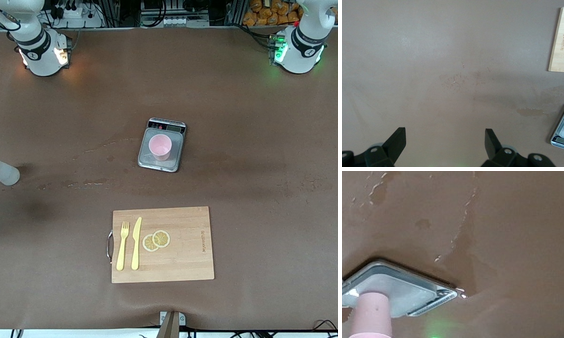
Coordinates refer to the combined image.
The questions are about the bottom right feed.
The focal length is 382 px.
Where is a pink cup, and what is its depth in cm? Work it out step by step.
Pixel: (371, 320)
Edge pixels: (352, 320), (390, 320)
Size in the image = 390 - 352 = 38 px
Actual size: about 6.6 cm
Depth = focal length * actual size / size in the image = 382 * 6.6 / 38 = 66.3 cm
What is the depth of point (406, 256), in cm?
66.1
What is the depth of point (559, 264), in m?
0.724
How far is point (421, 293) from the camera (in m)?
0.708
